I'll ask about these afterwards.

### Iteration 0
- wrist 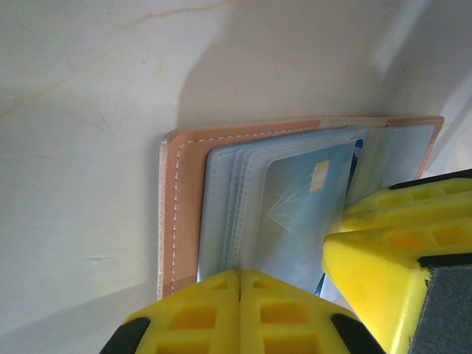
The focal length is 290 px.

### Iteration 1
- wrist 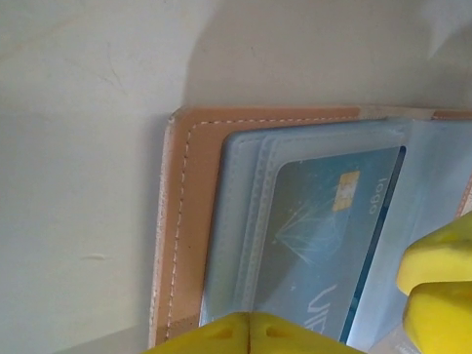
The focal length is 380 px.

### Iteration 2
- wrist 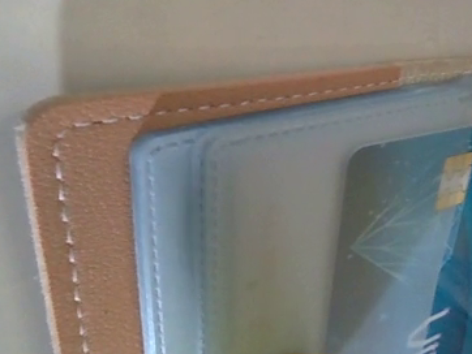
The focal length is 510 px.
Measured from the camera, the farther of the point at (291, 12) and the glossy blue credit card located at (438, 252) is the glossy blue credit card located at (438, 252).
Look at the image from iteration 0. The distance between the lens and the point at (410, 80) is 13 cm.
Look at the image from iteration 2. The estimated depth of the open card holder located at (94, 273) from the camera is 7 cm.
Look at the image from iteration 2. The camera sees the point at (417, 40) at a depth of 9 cm.
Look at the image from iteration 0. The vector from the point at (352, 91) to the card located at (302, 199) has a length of 5 cm.
